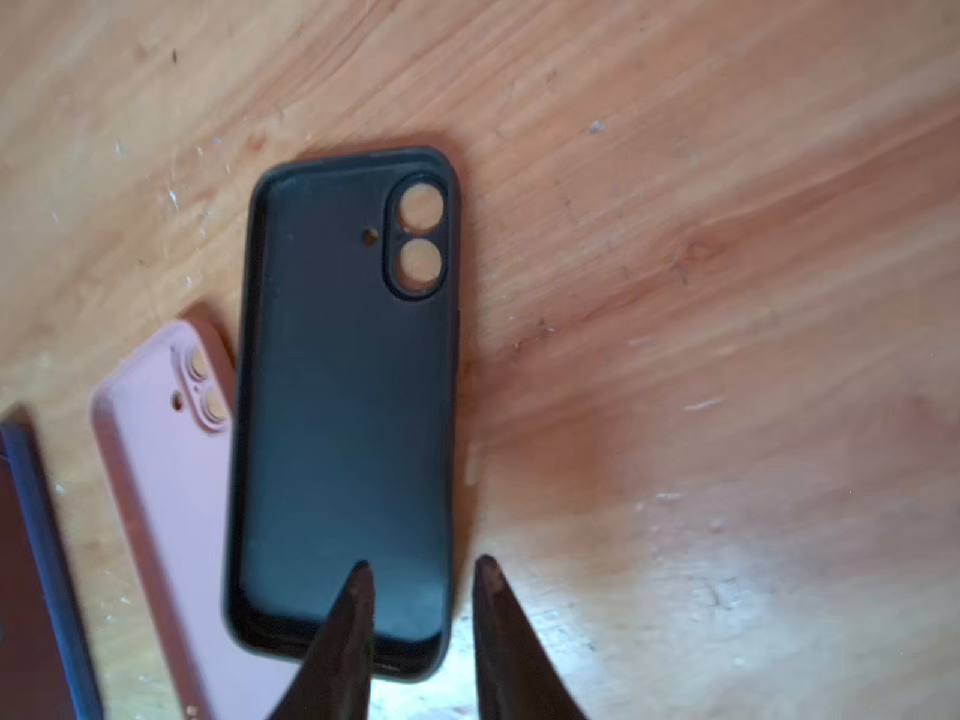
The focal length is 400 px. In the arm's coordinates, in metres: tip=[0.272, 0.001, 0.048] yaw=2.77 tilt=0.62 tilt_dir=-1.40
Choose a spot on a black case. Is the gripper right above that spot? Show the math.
Black case: at (344, 428)
Spot straight below the gripper: (467, 529)
Error right in the picture ≈ -0.040 m
Error up in the picture ≈ 0.028 m
Picture right, in the arm's axes = (cos(yaw), sin(yaw)) = (cos(2.77), sin(2.77)) = (-0.932, 0.363)
Picture up, in the arm's axes = (-sin(yaw), cos(yaw)) = (-0.363, -0.932)
Move = error right × picture right + error up × picture up = -0.040 × (-0.932, 0.363) + 0.028 × (-0.363, -0.932) = (0.027, -0.041) m
Target = tip + move = (0.272, 0.001) + (0.027, -0.041) = (0.299, -0.040) m
Distance to move = √(0.027² + (-0.041)²) = 0.049 m
Lined up (within 0.02 m)? 0.049 ≥ 0.02, so no
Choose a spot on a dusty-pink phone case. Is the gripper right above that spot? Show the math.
Dusty-pink phone case: at (160, 423)
Spot straight below the gripper: (467, 529)
Error right in the picture ≈ -0.132 m
Error up in the picture ≈ 0.026 m
Picture right, in the arm's axes = (cos(yaw), sin(yaw)) = (cos(2.77), sin(2.77)) = (-0.932, 0.363)
Picture up, in the arm's axes = (-sin(yaw), cos(yaw)) = (-0.363, -0.932)
Move = error right × picture right + error up × picture up = -0.132 × (-0.932, 0.363) + 0.026 × (-0.363, -0.932) = (0.114, -0.072) m
Target = tip + move = (0.272, 0.001) + (0.114, -0.072) = (0.386, -0.071) m
Distance to move = √(0.114² + (-0.072)²) = 0.135 m
Lined up (within 0.02 m)? 0.135 ≥ 0.02, so no
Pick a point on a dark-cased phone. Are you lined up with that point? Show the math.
Dark-cased phone: at (28, 638)
Spot straight below the gripper: (467, 529)
Error right in the picture ≈ -0.209 m
Error up in the picture ≈ -0.072 m
Picture right, in the arm's axes = (cos(yaw), sin(yaw)) = (cos(2.77), sin(2.77)) = (-0.932, 0.363)
Picture up, in the arm's axes = (-sin(yaw), cos(yaw)) = (-0.363, -0.932)
Move = error right × picture right + error up × picture up = -0.209 × (-0.932, 0.363) + (-0.072) × (-0.363, -0.932) = (0.221, -0.009) m
Target = tip + move = (0.272, 0.001) + (0.221, -0.009) = (0.493, -0.008) m
Distance to move = √(0.221² + (-0.009)²) = 0.221 m
Lined up (within 0.02 m)? 0.221 ≥ 0.02, so no
